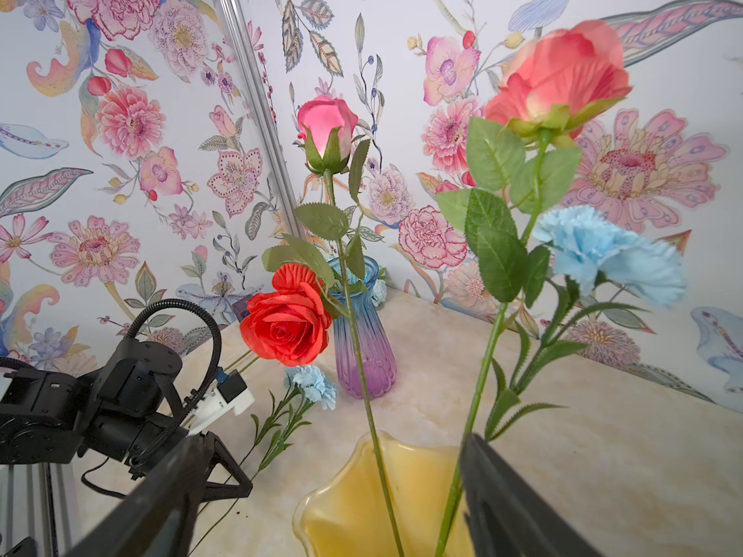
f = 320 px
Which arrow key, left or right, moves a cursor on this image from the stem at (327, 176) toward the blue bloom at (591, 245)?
Right
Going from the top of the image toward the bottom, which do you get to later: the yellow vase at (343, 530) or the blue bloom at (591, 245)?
The yellow vase
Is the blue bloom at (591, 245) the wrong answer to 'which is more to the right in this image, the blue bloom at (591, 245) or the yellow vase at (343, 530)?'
No
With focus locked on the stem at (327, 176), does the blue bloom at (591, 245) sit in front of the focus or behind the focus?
In front of the focus
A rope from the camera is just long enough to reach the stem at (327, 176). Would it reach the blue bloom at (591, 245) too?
Yes
